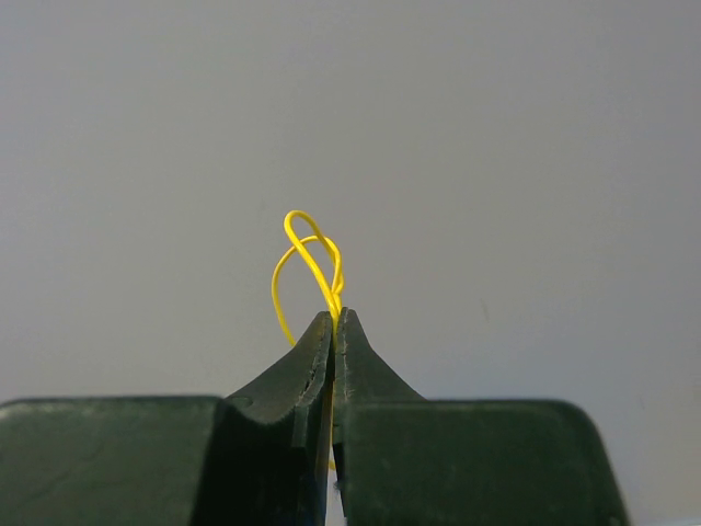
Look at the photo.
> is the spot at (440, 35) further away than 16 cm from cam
Yep
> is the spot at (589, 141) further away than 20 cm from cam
Yep
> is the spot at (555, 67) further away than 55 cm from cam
Nope
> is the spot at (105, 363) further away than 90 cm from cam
Nope
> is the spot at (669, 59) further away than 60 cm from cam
Nope
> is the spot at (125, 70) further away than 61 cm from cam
Nope
